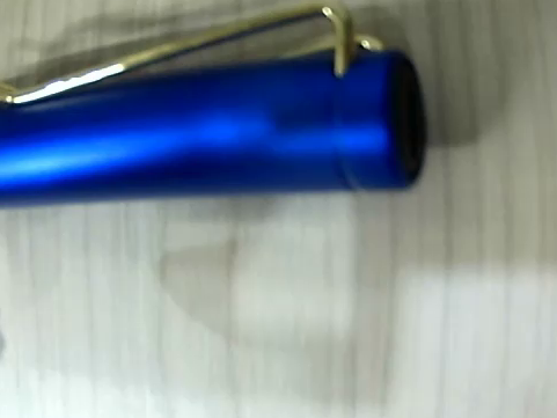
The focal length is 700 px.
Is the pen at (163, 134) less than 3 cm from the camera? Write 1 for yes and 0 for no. 0
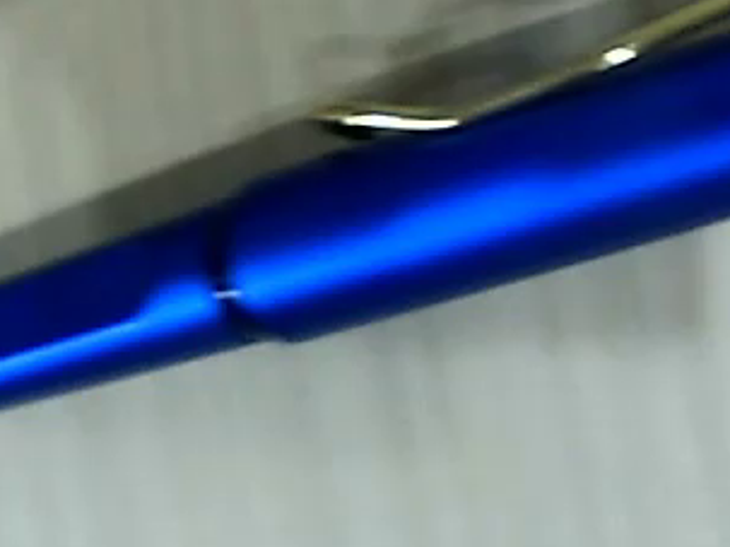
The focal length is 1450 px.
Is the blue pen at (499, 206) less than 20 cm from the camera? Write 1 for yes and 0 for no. 1
